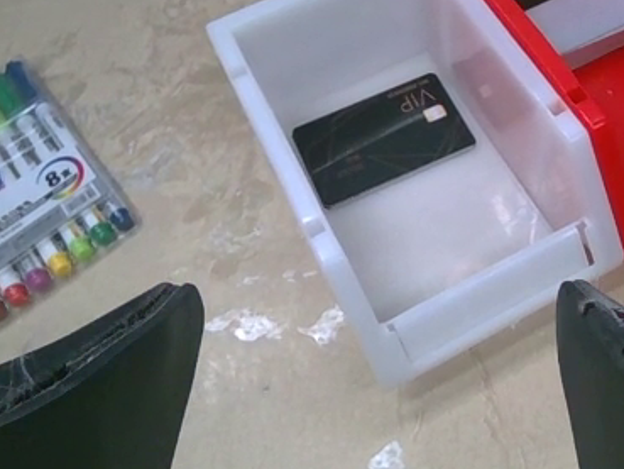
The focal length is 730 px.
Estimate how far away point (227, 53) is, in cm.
33.0
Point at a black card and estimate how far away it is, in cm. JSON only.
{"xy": [394, 132], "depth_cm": 39.1}
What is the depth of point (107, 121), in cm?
41.7
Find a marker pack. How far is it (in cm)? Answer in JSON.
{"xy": [0, 193], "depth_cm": 38.2}
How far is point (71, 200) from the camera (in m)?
0.377
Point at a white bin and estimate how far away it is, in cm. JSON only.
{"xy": [448, 251], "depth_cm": 35.7}
